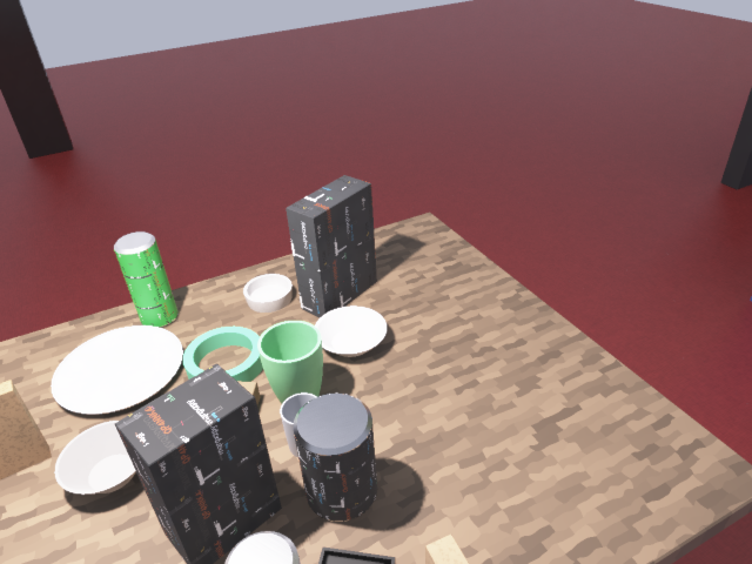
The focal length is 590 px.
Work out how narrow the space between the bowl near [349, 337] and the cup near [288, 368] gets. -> 1.3 inches
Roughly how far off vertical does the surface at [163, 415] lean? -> 90°
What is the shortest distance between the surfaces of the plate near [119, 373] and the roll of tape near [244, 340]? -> 0.2 inches
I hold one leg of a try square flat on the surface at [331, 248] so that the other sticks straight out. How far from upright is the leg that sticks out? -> 90°
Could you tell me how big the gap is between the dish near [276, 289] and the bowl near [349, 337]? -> 3.2 inches
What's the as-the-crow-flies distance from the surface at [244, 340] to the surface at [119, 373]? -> 6.5 inches
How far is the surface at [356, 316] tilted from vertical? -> 40°
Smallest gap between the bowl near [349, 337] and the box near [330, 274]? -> 0.5 inches
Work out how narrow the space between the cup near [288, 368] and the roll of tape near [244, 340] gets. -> 1.5 inches
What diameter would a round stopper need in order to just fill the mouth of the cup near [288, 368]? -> 2.6 inches
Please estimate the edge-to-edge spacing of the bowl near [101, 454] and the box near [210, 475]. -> 2.4 inches
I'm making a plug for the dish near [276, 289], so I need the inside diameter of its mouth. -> 2.4 inches
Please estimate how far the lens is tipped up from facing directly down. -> 54°
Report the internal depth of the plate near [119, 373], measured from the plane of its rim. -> 0.4 inches
